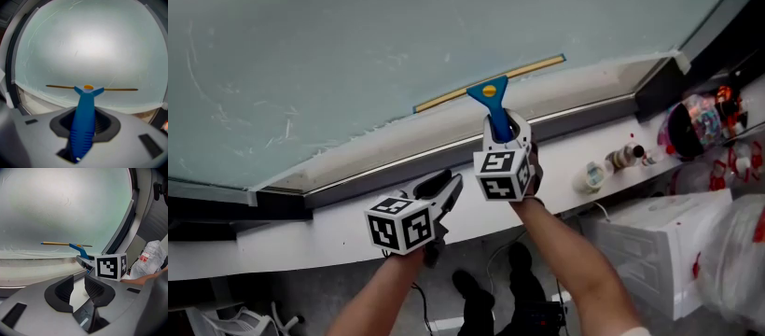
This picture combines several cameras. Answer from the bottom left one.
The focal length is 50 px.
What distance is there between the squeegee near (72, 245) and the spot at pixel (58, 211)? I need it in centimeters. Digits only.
15.8
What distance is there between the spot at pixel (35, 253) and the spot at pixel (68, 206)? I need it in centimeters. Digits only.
23.4
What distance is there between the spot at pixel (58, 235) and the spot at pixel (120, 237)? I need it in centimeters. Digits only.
87.9
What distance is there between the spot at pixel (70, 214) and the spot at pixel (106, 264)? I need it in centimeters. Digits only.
21.7
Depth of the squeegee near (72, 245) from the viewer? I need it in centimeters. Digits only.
23.5
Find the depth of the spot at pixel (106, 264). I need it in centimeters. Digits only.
11.5
